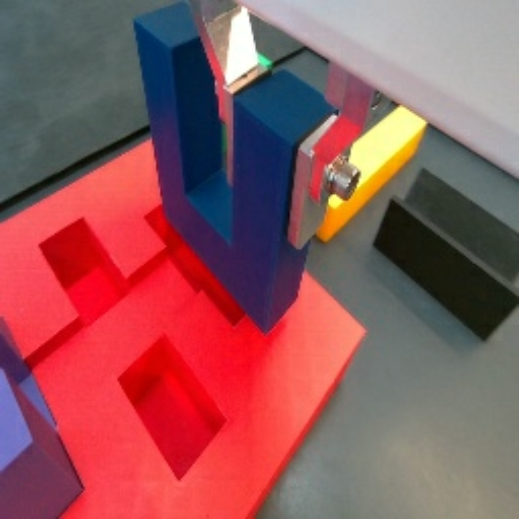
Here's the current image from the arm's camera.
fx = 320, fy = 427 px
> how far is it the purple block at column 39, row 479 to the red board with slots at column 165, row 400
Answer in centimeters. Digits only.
10
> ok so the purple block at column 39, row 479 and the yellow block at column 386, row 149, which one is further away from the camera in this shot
yellow block
